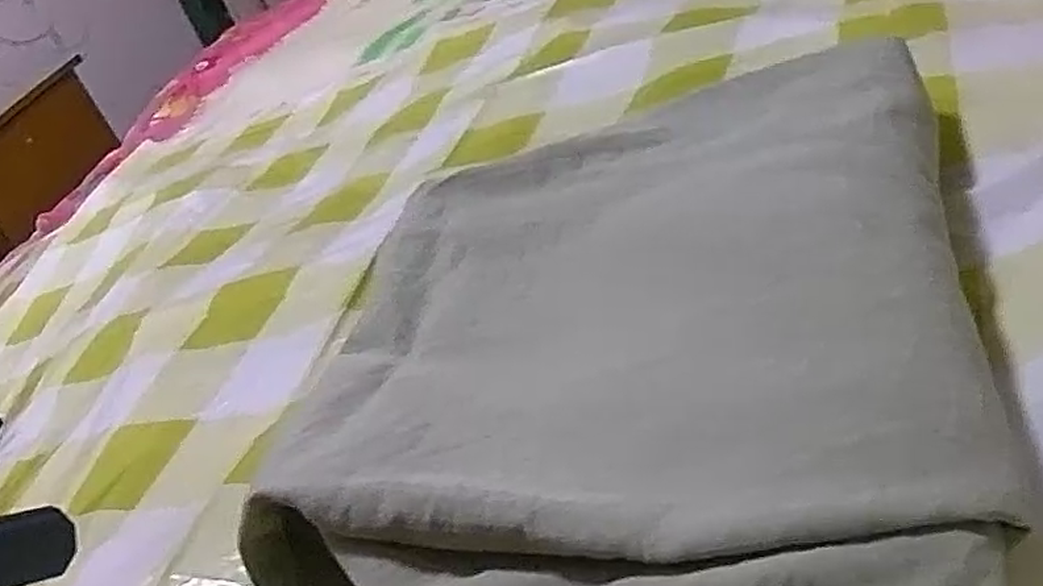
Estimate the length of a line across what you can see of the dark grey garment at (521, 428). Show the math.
Real span: about 17.5 cm
Edges: (249, 499), (968, 312)
Span in the image = sqrt((968 - 249)^2 + (499 - 312)^2) = 743 px
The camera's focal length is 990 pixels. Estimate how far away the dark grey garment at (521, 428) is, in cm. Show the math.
Distance = focal length * real span / span in the image = 990 * 17.5 / 743 = 23.3 cm
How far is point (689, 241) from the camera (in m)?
0.280
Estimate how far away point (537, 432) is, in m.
0.240
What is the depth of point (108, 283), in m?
0.597
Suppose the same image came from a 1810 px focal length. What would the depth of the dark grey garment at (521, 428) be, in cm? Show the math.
Distance = focal length * real span / span in the image = 1810 * 17.5 / 743 = 42.6 cm
